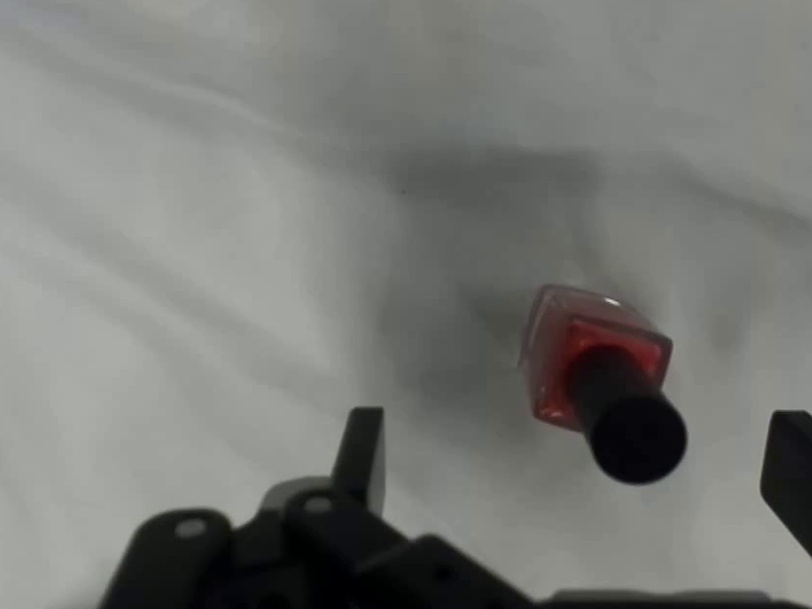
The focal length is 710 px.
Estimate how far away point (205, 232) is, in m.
0.20
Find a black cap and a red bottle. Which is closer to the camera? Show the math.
Black cap: at (631, 421), depth ≈ 13.0 cm
Red bottle: at (597, 353), depth ≈ 16.0 cm
Compare the depths: 13.0 < 16.0
Closer: black cap
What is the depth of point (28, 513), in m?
0.23
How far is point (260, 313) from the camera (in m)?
0.21
